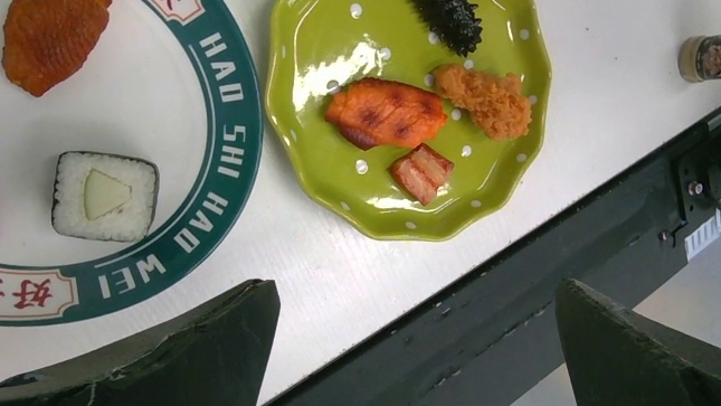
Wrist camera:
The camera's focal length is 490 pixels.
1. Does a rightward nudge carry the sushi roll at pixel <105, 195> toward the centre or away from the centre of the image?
toward the centre
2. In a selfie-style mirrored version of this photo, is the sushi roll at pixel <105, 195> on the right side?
yes
